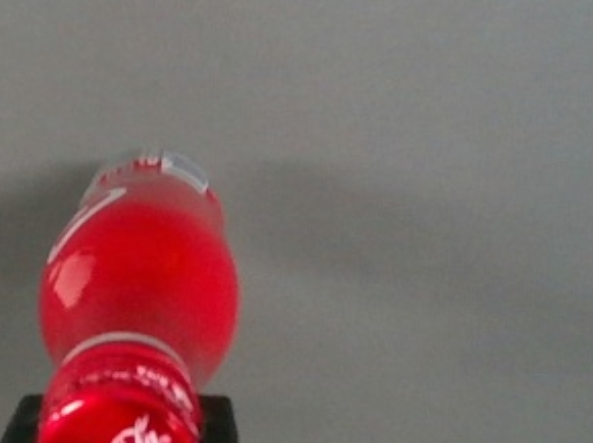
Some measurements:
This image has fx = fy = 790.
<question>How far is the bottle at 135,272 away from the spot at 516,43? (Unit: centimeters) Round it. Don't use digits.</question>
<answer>twenty-eight centimetres</answer>
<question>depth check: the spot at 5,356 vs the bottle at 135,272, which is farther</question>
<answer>the spot at 5,356</answer>
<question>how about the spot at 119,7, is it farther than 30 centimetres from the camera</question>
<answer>yes</answer>
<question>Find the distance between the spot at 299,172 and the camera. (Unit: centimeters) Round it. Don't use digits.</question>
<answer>forty centimetres</answer>
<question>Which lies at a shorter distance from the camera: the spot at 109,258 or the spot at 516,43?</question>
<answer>the spot at 109,258</answer>
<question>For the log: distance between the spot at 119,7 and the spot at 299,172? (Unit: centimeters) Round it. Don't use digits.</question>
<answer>twelve centimetres</answer>
